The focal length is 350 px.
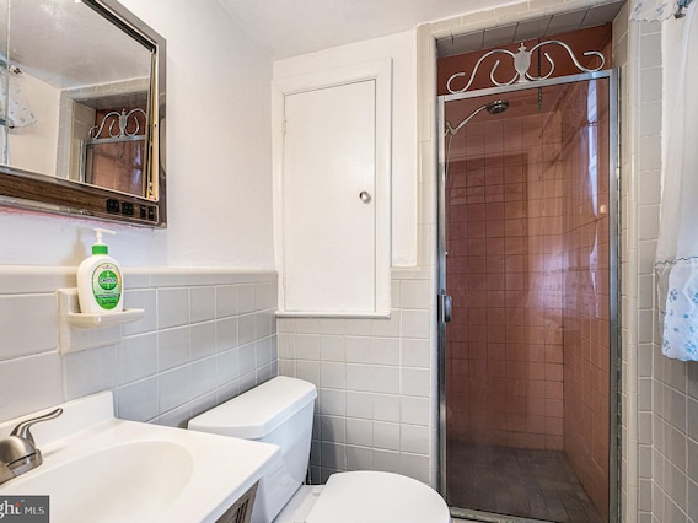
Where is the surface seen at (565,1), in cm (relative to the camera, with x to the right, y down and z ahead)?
(79, -94, 126)

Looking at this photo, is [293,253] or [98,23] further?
[293,253]

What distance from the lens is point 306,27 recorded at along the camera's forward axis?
142 centimetres

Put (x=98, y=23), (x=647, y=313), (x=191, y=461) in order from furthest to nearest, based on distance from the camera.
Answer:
1. (x=647, y=313)
2. (x=98, y=23)
3. (x=191, y=461)

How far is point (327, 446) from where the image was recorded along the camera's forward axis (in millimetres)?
1545

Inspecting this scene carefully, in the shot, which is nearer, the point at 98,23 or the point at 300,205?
the point at 98,23

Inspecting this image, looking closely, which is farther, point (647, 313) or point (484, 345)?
point (484, 345)

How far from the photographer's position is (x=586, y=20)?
4.37 feet

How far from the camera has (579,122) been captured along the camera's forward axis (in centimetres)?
145

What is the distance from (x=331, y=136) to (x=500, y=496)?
5.64ft

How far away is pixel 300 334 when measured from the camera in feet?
5.20

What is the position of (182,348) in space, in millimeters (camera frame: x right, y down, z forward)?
(-512, 267, 1099)

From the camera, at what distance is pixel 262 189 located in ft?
5.09

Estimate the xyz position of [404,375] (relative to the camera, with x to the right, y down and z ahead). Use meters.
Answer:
(0.23, 0.47, 1.45)

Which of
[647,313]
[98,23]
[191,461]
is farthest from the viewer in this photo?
[647,313]

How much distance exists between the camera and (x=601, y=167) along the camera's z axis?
1.39 m

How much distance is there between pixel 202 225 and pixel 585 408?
169 cm

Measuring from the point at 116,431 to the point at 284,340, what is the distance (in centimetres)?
82

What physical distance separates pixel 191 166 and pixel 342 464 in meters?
1.34

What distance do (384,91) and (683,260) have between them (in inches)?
46.2

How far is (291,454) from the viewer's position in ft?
3.83

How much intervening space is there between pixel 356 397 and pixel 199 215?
961 mm

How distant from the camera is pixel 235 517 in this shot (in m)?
0.65
